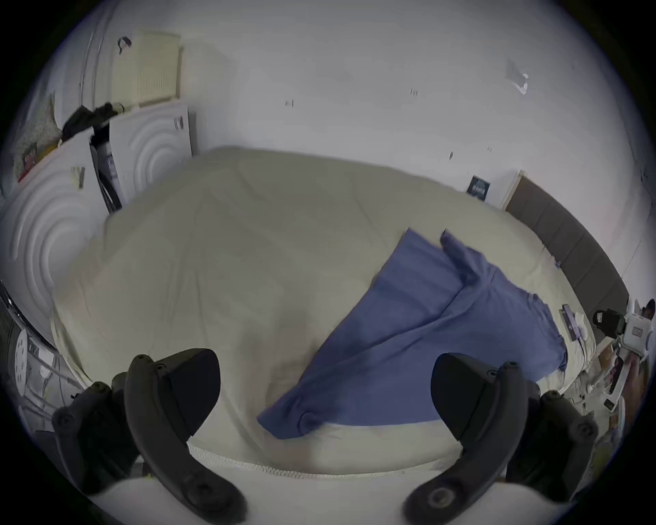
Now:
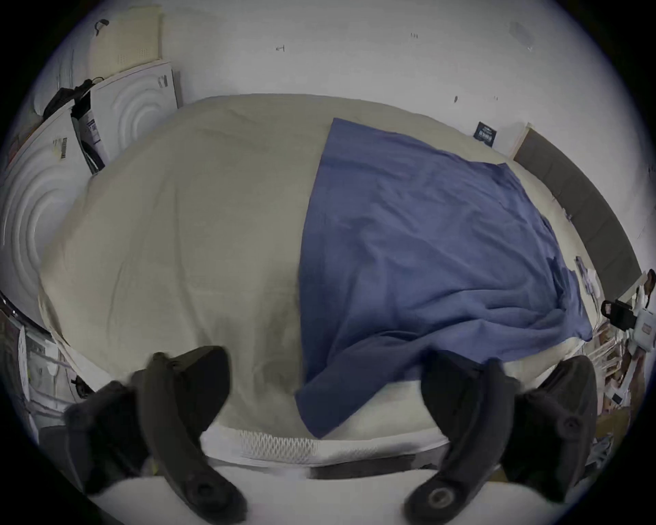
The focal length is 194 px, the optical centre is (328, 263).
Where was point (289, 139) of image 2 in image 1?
[292, 231]
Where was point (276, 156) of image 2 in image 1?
[281, 254]
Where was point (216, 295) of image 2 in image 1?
[240, 380]
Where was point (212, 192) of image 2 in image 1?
[229, 288]
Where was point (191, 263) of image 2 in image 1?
[219, 353]
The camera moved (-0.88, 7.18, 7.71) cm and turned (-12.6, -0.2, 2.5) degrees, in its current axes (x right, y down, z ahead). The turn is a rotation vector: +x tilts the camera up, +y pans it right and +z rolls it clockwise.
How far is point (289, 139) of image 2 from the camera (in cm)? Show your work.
Match in image 1: (292, 231)
Lens distortion: too large to triangulate
Depth by eye ≈ 29.1 cm
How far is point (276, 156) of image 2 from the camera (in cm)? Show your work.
Match in image 1: (281, 254)
Lens distortion: too large to triangulate
Depth by eye ≈ 25.2 cm
